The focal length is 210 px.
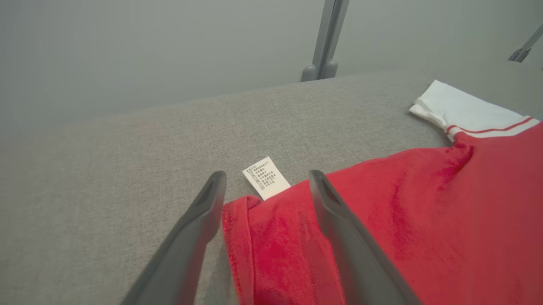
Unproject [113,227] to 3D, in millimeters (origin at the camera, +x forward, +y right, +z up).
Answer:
(141, -109, -45)

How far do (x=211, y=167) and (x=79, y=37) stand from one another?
0.398m

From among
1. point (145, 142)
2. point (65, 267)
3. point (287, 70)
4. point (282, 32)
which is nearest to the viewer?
point (65, 267)

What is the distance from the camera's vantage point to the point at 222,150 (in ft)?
0.637

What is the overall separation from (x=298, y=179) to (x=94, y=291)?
0.153 m

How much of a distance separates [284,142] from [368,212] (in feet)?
0.320

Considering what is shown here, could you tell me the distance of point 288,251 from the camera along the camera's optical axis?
127 mm

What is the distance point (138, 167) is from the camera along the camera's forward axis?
0.176 m

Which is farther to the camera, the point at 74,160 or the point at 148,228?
the point at 74,160

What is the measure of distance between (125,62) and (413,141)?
0.511 meters

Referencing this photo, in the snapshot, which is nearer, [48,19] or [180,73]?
[48,19]

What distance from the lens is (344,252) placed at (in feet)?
0.221

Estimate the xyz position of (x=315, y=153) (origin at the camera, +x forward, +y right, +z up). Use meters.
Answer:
(0.196, 0.043, 0.009)

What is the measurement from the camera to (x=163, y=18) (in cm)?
36.5

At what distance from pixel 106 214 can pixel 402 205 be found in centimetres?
21.6

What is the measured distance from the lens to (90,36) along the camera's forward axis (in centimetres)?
35.0

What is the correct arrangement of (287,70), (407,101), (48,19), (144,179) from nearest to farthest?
(144,179)
(407,101)
(48,19)
(287,70)

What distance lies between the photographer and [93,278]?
0.397ft

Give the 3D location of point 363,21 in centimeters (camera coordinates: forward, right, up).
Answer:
(49.0, 22.6, 34.4)

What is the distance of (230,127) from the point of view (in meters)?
0.217

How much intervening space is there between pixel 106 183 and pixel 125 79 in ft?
1.208

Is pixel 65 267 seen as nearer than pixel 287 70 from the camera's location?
Yes

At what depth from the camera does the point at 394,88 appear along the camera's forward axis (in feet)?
0.964
